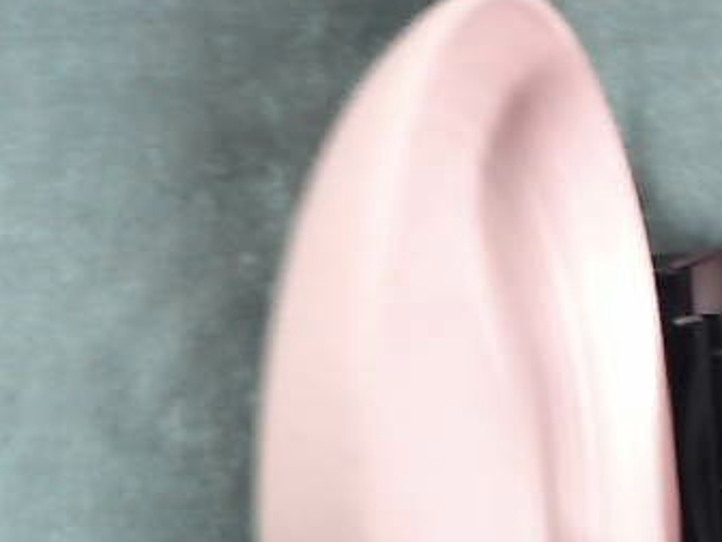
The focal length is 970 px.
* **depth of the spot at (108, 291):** 28.3 centimeters
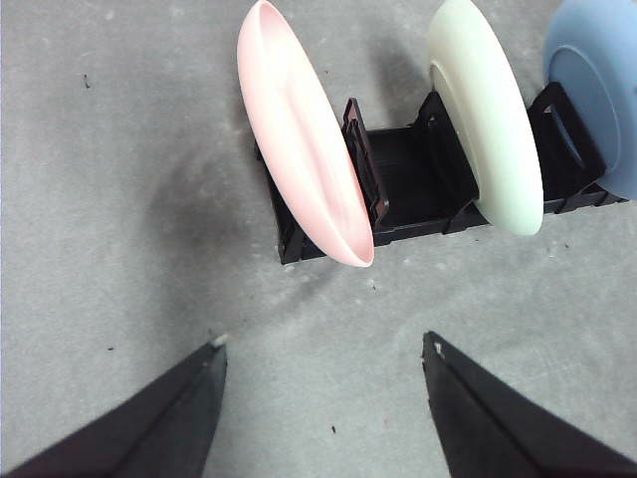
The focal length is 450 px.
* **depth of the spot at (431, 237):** 43.5 centimeters
